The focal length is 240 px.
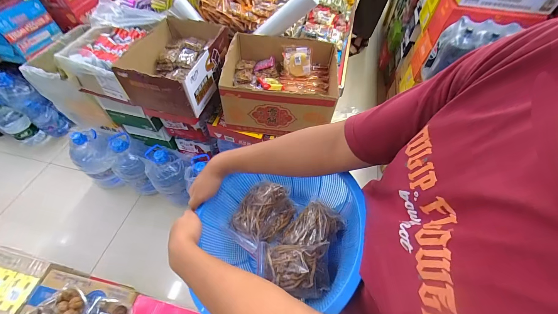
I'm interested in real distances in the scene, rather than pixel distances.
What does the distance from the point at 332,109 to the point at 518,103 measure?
735 mm

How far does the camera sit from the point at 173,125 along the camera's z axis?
1.31m

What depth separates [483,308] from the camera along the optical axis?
0.17m

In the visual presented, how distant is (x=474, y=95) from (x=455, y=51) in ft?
3.77

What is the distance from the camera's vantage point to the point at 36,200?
5.772 feet

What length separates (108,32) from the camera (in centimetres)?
122.5

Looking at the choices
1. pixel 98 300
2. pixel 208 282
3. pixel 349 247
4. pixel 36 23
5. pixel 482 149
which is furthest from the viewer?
pixel 36 23

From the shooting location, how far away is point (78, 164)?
1508 mm

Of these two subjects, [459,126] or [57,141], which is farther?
[57,141]

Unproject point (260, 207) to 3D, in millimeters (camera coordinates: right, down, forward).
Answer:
(-40, 109, 519)

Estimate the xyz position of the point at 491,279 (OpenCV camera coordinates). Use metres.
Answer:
(0.151, 0.087, 0.172)

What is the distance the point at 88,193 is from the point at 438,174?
247.6cm

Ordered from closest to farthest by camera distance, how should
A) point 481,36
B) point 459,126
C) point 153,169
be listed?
point 459,126, point 481,36, point 153,169

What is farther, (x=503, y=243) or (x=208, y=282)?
(x=208, y=282)

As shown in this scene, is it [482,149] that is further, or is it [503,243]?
[482,149]

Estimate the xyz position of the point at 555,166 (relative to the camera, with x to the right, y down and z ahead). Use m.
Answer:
(0.193, 0.006, 0.169)

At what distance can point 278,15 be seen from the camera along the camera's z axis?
3.485 feet

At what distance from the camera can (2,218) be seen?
164.0 centimetres

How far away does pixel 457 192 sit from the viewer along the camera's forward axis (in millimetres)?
221

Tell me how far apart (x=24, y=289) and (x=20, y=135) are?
70.88 inches

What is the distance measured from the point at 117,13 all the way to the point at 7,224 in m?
1.64

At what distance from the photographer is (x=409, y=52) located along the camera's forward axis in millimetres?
1769

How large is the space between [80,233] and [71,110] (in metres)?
1.22
